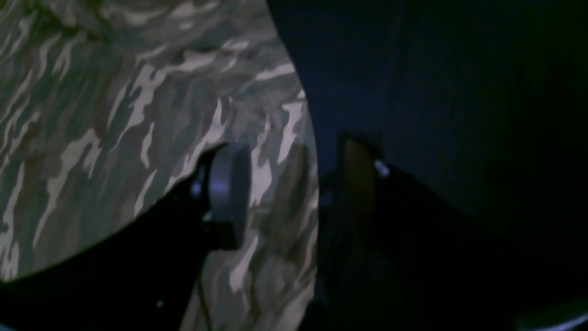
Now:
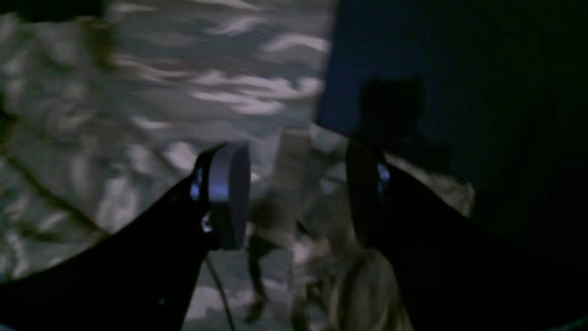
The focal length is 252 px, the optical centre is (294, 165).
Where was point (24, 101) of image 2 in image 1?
out of view
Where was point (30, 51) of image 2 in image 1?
out of view
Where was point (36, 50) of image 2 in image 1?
out of view
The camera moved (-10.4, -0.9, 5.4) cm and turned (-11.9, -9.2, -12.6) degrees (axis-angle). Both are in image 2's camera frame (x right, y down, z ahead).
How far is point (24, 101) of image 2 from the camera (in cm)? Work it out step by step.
In image 1: out of view, so can't triangulate
Estimated depth ~ 19.0 cm
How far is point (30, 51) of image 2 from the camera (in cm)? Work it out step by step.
In image 1: out of view, so can't triangulate
Estimated depth ~ 18.9 cm
